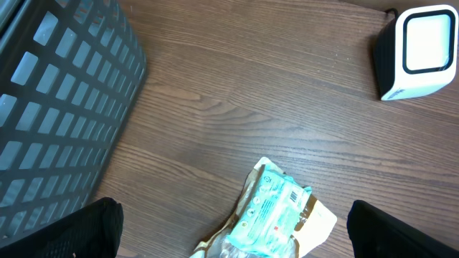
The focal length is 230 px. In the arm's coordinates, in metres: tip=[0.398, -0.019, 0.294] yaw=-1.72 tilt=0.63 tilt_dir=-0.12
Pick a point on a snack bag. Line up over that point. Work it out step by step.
Snack bag: pixel (276, 219)
Spot straight below the gripper: (232, 181)
Error right in the image ≈ 0.063 m
Error up in the image ≈ -0.052 m
Image right, in the arm's axes = (cos(yaw), sin(yaw)) = (cos(-1.72), sin(-1.72)) = (-0.149, -0.989)
Image up, in the arm's axes = (-sin(yaw), cos(yaw)) = (0.989, -0.149)
Move = error right × image right + error up × image up = 0.063 × (-0.149, -0.989) + (-0.052) × (0.989, -0.149) = (-0.061, -0.055) m
New position = tip + move = (0.398, -0.019) + (-0.061, -0.055) = (0.337, -0.074) m
Distance to move = √((-0.061)² + (-0.055)²) = 0.082 m
Lined up before moving (within 0.02 m)? 0.082 ≥ 0.02, so no
